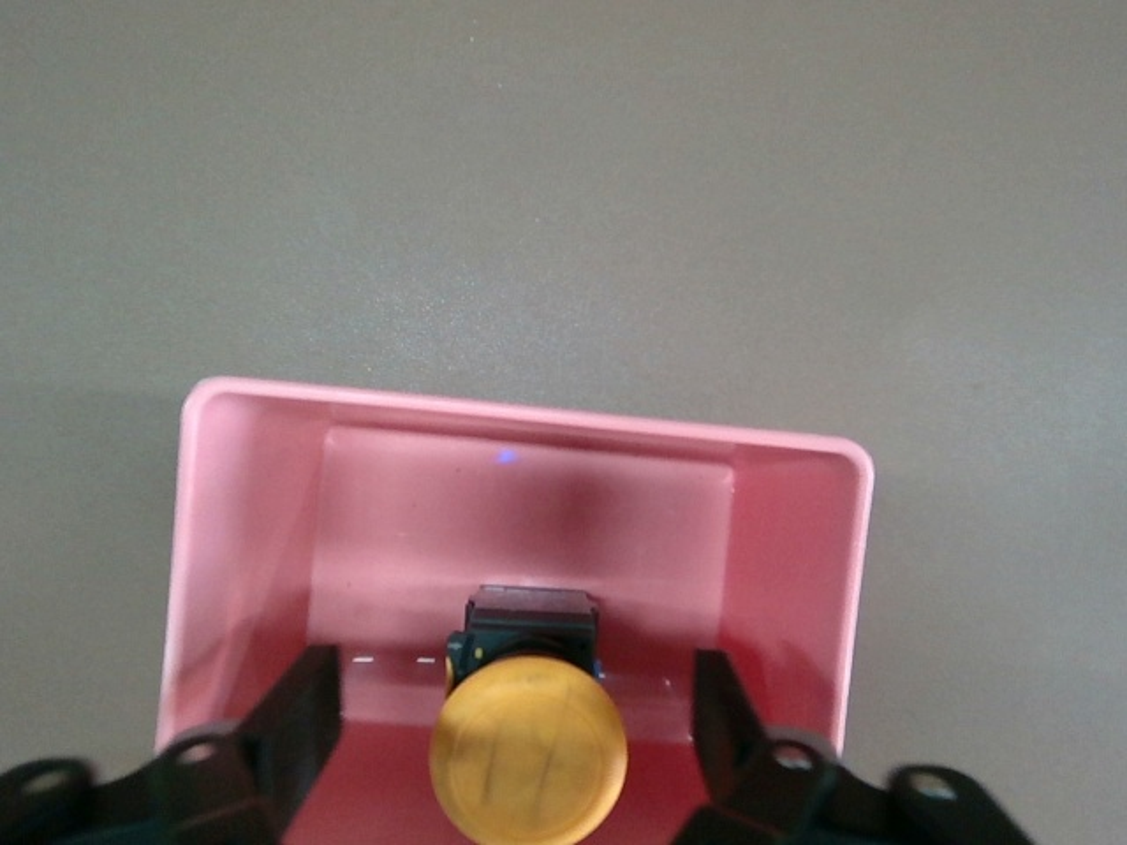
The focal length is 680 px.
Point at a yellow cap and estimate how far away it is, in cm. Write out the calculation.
Position in the image: (530, 738)
Edges: (430, 750), (626, 750)
Span in pixels = 626 - 430 = 196 px
Actual span ≈ 3.8 cm
Depth = focal length × actual span / span in pixels = 680 × 3.8 / 196 = 13.2 cm
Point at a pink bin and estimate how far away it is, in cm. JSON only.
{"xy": [346, 518], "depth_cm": 21.0}
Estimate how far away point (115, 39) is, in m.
0.204
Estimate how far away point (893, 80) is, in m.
0.219
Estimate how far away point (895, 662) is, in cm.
22.4
